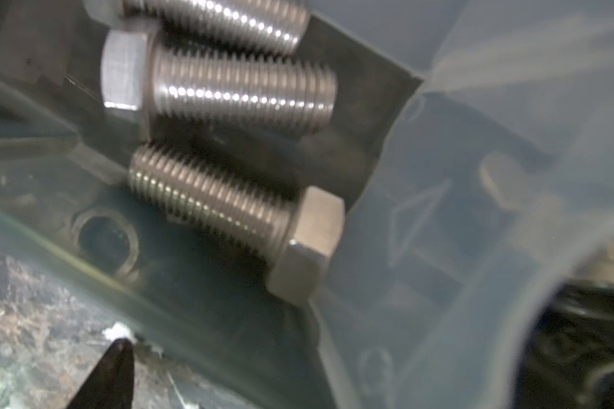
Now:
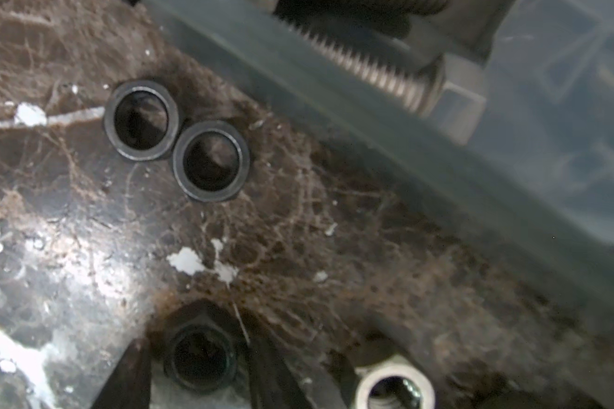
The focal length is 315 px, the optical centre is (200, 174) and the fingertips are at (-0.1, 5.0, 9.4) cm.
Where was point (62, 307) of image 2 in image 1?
[14, 377]
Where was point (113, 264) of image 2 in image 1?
[54, 339]
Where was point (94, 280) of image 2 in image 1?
[39, 352]
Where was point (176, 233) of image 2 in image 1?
[107, 311]
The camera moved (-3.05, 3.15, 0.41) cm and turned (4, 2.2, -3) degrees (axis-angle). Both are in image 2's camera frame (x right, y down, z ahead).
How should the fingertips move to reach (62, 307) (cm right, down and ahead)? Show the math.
Same point in image 1: (14, 377)
Lens distortion: small
With the camera's turn undone = (14, 377) rotated by (-4, -2.2, 3) degrees = (-24, 404)
Disparity in y = 404 - 307 = 97 px
Pixels from centre = 404 - 174 = 230 px
Depth = (focal length * move down - pixels from centre * move ahead) / disparity = (315 * 3.15 - 230 * 0.41) / 97 = (992.25 - 94.3) / 97 = 897.95 / 97 = 9.3 cm
Right of the camera ~ -4.1 cm
Down from the camera ~ 3.7 cm
Offset = (right, down, depth) - fingertips = (-4.1, 3.7, 9.3) - (-0.1, 5.0, 9.4) = (-4.0, -1.3, -0.1) cm
Between the fingers? maybe
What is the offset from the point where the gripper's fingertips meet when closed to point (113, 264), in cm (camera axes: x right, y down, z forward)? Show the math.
Same point in image 1: (54, 339)
Lens distortion: small
With the camera's turn undone = (54, 339) rotated by (-4, -2.2, 3) degrees = (23, 363)
Disparity in y = 363 - 264 = 99 px
Pixels from centre = 363 - 174 = 189 px
Depth = (focal length * move down - pixels from centre * move ahead) / disparity = (315 * 3.15 - 189 * 0.41) / 99 = (992.25 - 77.49) / 99 = 914.76 / 99 = 9.2 cm
Right of the camera = (x - centre x) * depth / focal length = (113 - 200) * 9.2 / 315 = -2.5 cm
Down from the camera = (y - centre y) * depth / focal length = (264 - 174) * 9.2 / 315 = 2.6 cm
Offset = (right, down, depth) - fingertips = (-2.5, 2.6, 9.2) - (-0.1, 5.0, 9.4) = (-2.4, -2.4, -0.2) cm
Between the fingers? no
